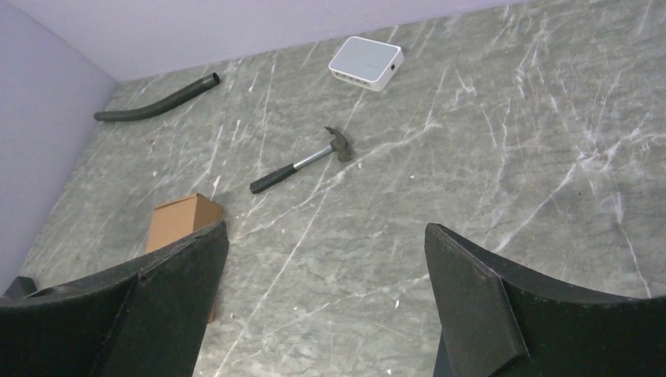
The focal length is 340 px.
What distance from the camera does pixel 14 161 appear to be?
0.758 meters

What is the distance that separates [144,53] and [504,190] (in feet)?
2.664

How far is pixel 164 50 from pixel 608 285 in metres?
0.868

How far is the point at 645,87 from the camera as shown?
35.2 centimetres

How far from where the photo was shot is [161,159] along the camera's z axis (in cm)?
68.7

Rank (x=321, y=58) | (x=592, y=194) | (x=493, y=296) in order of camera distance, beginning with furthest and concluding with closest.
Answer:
1. (x=321, y=58)
2. (x=592, y=194)
3. (x=493, y=296)

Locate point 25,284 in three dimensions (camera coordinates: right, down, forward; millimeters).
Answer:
(-613, 191, 688)

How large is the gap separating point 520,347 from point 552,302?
1.7 cm

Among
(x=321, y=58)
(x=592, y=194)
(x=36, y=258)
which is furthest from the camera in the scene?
(x=36, y=258)

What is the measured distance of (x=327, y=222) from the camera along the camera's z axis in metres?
0.456

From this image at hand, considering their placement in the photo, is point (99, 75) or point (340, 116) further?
point (99, 75)

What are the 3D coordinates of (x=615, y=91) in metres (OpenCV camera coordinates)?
(0.309, -0.106, 0.363)

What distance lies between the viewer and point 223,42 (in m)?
0.689

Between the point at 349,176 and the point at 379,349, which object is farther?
the point at 349,176

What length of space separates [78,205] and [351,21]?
2.283 ft

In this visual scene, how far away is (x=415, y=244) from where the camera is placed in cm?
39.2

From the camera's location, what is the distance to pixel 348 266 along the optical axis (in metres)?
0.417

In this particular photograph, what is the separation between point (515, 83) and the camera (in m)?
0.419

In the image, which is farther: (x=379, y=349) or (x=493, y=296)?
(x=379, y=349)

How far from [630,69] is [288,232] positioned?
0.450 metres

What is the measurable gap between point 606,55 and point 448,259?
424 millimetres

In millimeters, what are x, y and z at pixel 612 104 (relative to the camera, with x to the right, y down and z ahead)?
(302, -91, 359)

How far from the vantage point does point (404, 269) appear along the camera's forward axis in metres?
0.386
